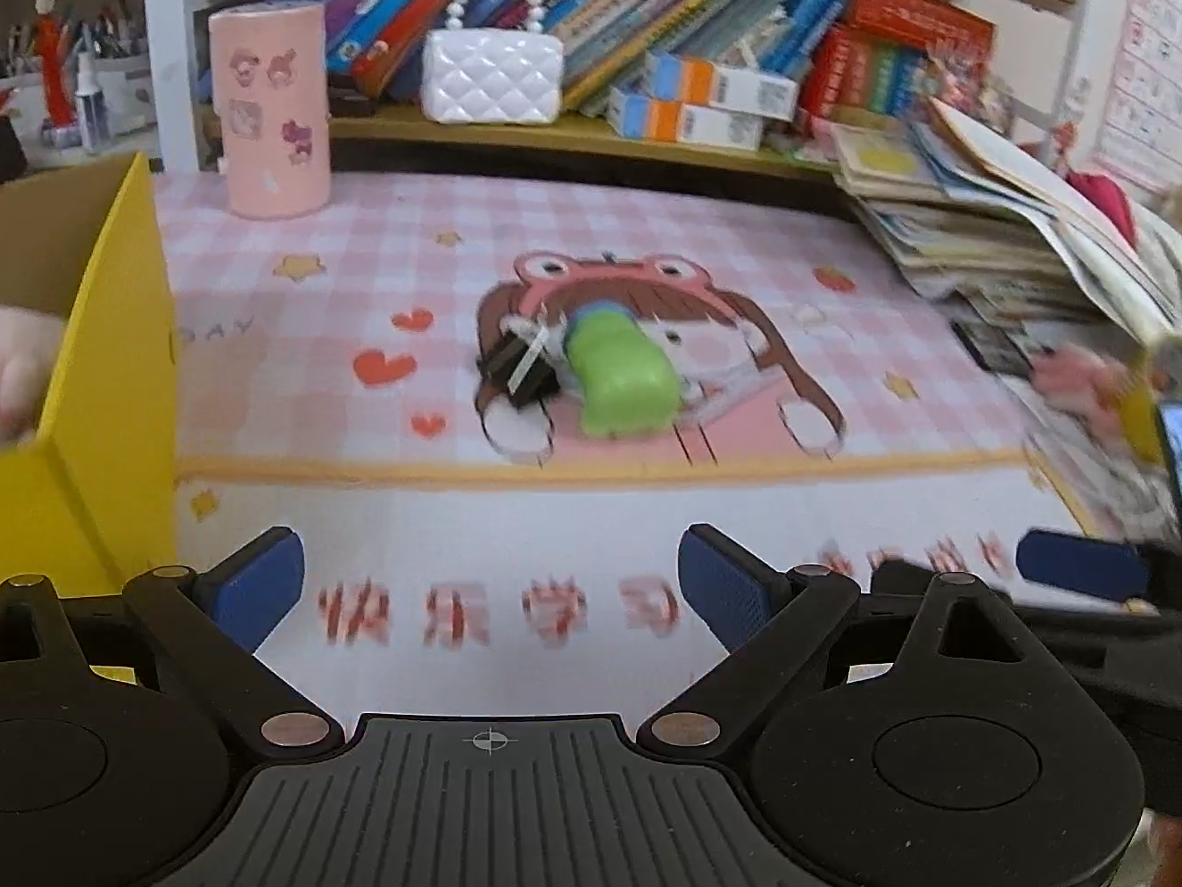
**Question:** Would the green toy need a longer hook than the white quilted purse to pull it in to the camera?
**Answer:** no

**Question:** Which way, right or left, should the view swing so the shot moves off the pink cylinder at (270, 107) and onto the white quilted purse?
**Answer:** right

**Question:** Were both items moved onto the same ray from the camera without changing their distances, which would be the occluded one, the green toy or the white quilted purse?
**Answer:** the white quilted purse

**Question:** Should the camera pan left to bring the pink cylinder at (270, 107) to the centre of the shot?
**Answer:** yes

